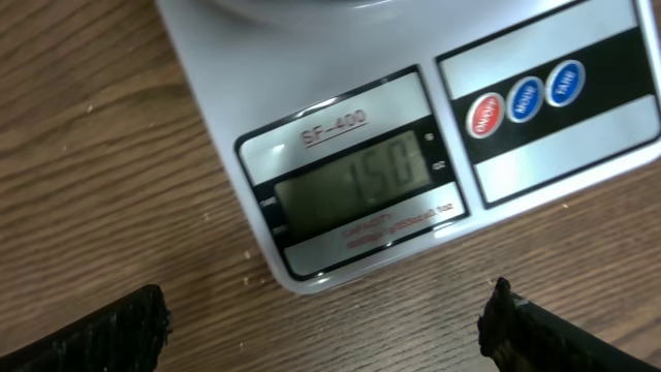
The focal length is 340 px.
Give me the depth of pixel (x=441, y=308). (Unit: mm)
136

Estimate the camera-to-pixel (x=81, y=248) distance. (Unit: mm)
138

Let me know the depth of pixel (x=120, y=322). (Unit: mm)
76

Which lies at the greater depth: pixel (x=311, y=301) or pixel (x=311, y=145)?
pixel (x=311, y=301)

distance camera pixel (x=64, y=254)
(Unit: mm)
138

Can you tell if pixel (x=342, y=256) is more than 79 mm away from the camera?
Yep

